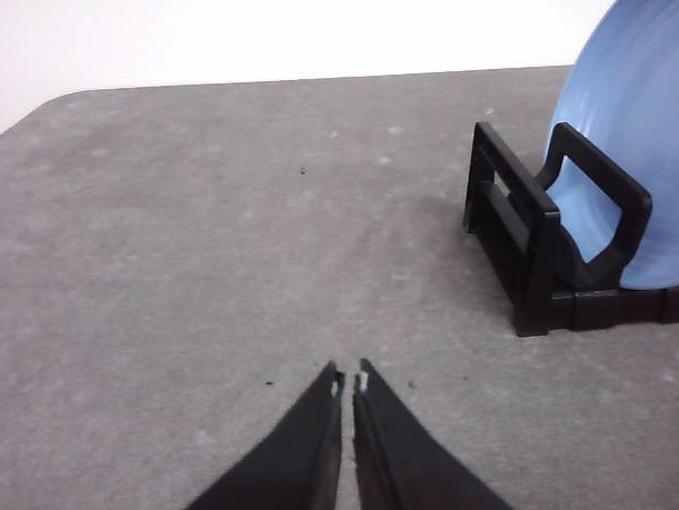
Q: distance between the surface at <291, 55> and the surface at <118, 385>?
The actual distance between the surface at <291, 55> and the surface at <118, 385> is close to 534 millimetres.
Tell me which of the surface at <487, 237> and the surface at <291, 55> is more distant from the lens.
Between the surface at <291, 55> and the surface at <487, 237>, the one that lies farther from the camera is the surface at <291, 55>.
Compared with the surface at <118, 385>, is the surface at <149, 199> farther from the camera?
yes
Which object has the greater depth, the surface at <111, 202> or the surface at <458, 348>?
Of the two, the surface at <111, 202> and the surface at <458, 348>, the farther is the surface at <111, 202>.
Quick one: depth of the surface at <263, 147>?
The surface at <263, 147> lies at roughly 514 millimetres from the camera.
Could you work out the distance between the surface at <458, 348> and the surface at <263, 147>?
The surface at <263, 147> lies at a distance from the surface at <458, 348> of about 321 millimetres.
